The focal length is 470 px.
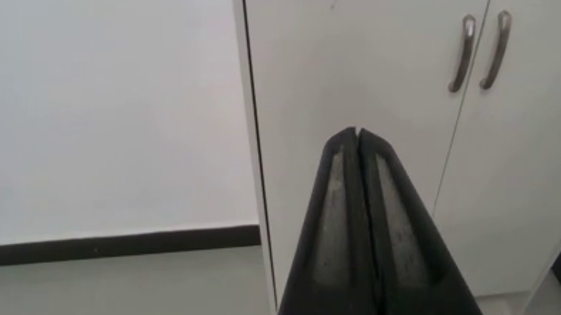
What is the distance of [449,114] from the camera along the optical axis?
48.6 centimetres

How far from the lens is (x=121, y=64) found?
713mm

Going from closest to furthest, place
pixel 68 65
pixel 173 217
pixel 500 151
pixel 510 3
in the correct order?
pixel 510 3
pixel 500 151
pixel 68 65
pixel 173 217

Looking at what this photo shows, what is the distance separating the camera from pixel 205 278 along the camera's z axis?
3.147 ft

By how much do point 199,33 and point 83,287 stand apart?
0.590 meters

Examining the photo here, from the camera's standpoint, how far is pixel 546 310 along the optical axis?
879 millimetres

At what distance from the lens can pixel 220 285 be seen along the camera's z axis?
0.948 meters

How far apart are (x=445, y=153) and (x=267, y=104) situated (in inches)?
8.80

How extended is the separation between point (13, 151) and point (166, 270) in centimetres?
36.1

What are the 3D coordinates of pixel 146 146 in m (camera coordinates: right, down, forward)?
(-0.227, -0.018, 0.823)

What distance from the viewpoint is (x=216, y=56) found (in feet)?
2.332

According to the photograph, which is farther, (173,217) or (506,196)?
(173,217)

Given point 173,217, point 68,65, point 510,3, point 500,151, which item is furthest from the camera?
point 173,217

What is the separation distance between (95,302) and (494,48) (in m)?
0.852

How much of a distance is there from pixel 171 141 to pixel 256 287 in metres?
0.344

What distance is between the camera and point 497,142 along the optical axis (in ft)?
1.718

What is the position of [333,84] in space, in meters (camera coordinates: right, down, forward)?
(0.051, -0.070, 0.443)

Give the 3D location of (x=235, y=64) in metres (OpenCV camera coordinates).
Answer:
(-0.067, -0.141, 0.719)

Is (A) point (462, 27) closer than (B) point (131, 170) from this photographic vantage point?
Yes

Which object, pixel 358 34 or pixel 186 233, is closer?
pixel 358 34

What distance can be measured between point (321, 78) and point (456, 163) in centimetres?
21.7

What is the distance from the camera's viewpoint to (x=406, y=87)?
0.454 meters

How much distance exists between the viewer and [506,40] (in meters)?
0.421
